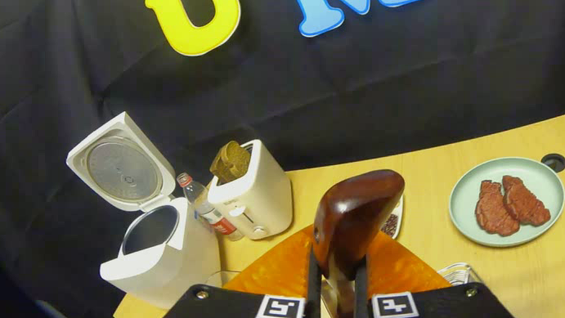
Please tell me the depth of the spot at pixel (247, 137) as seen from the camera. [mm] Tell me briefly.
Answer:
The z-distance from the camera to the spot at pixel (247, 137) is 809mm.
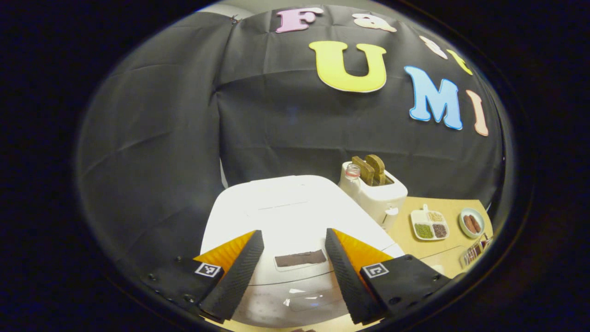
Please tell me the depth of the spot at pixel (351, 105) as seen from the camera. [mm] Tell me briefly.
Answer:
The z-distance from the camera to the spot at pixel (351, 105) is 524mm.
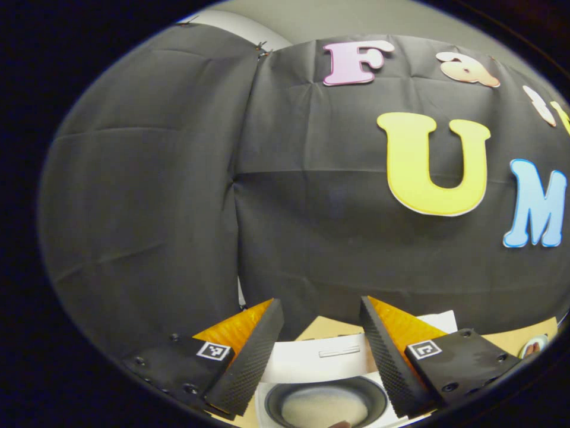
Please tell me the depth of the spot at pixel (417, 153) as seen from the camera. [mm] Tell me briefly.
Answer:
The z-distance from the camera to the spot at pixel (417, 153) is 397mm.
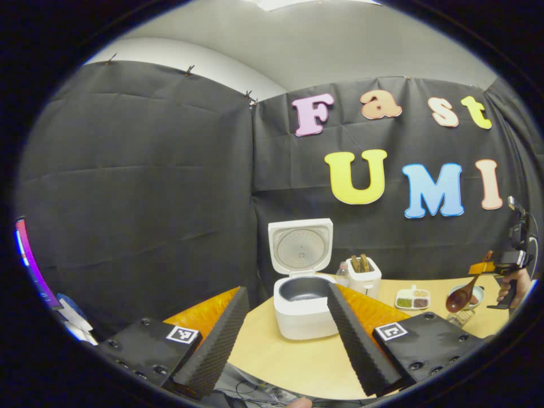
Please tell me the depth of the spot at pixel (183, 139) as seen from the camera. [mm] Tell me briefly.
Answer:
The z-distance from the camera to the spot at pixel (183, 139) is 842mm.
